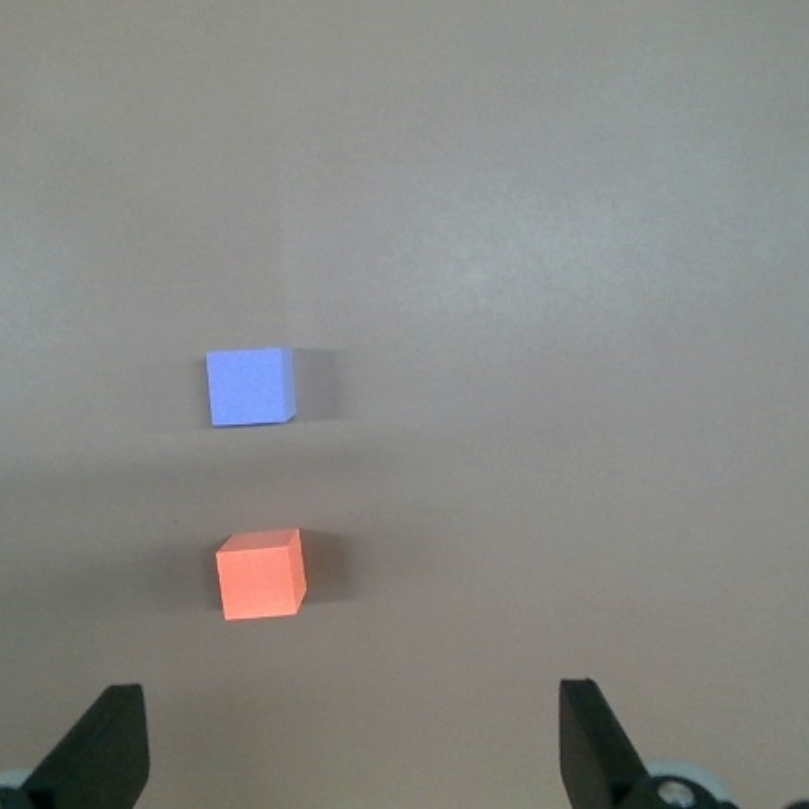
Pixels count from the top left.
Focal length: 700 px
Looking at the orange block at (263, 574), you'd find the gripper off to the right in this shot.
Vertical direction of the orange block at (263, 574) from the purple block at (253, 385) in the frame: down
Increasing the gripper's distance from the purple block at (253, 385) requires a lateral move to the right.
